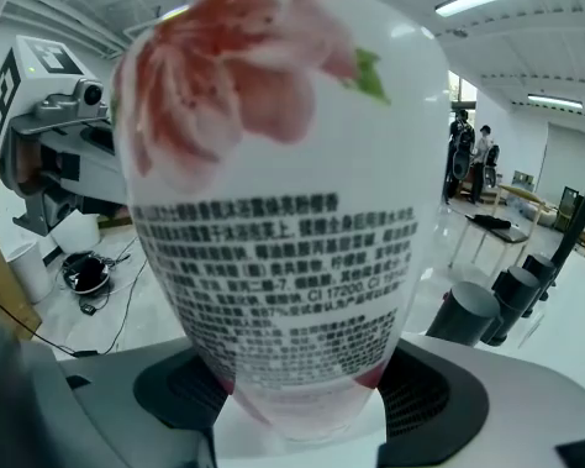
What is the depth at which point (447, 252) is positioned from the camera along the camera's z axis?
1.315 meters

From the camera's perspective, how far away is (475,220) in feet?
2.878

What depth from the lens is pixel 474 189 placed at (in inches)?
112.17

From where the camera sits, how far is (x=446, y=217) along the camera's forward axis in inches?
80.15

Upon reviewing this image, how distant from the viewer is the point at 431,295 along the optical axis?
3.019 feet
